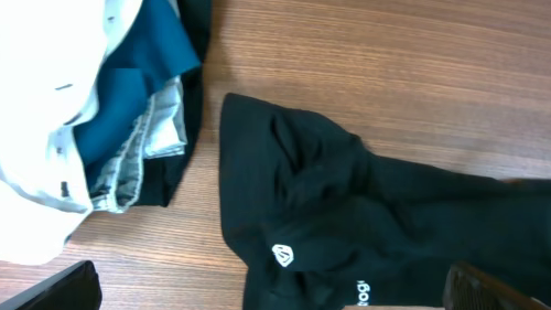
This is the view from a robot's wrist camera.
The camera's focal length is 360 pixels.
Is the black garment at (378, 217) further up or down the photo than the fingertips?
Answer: The black garment at (378, 217) is further up in the photo.
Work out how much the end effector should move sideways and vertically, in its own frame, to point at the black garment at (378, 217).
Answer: Go 0.100 m right and 0.136 m down.
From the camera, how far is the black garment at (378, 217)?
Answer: 0.345 m, roughly.
